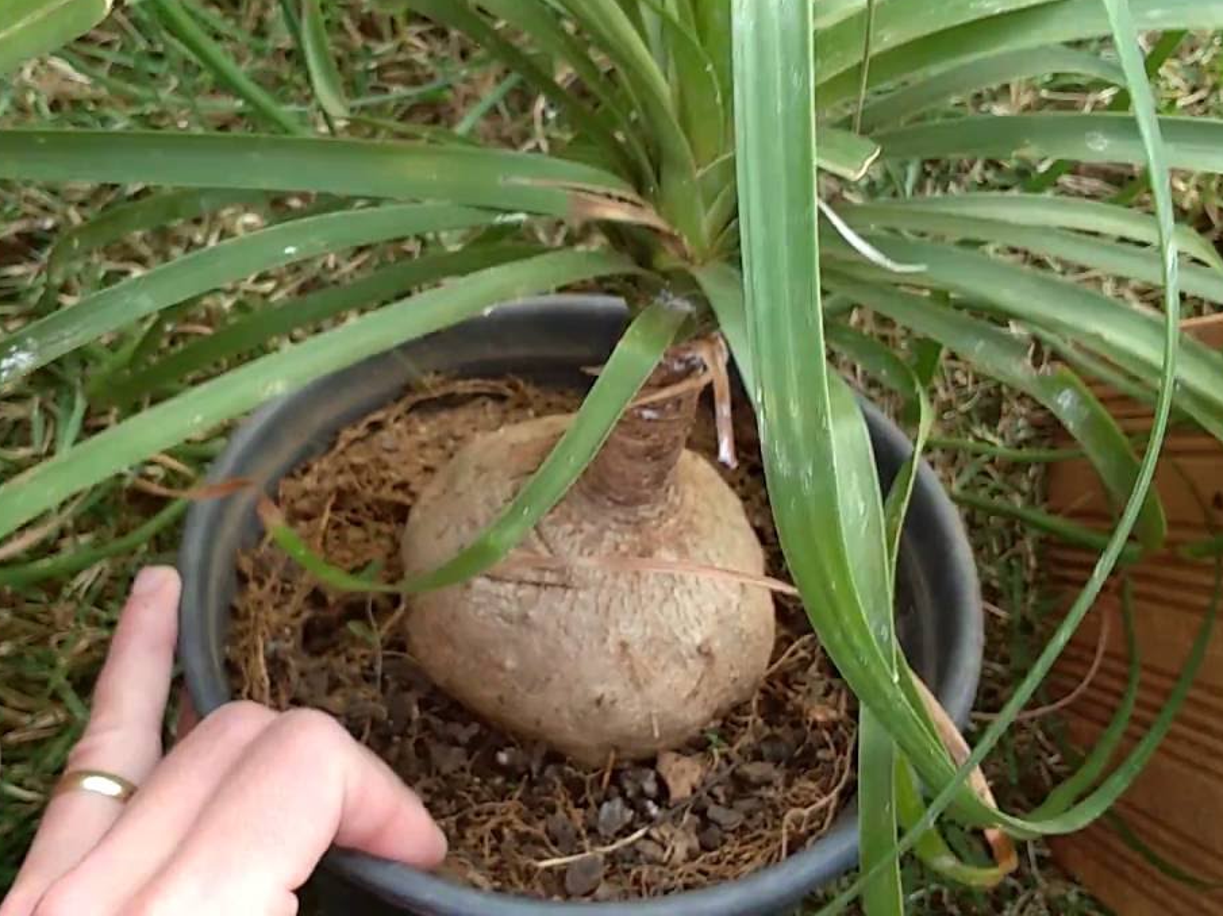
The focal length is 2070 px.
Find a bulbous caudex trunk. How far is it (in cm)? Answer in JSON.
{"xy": [589, 608], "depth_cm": 51.7}
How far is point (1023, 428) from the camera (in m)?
0.687
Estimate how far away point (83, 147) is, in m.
0.449
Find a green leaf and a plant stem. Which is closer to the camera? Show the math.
Green leaf: at (184, 424), depth ≈ 43.4 cm
Plant stem: at (647, 437), depth ≈ 49.7 cm
Comparison: 43.4 < 49.7
Closer: green leaf
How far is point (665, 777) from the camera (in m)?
0.556
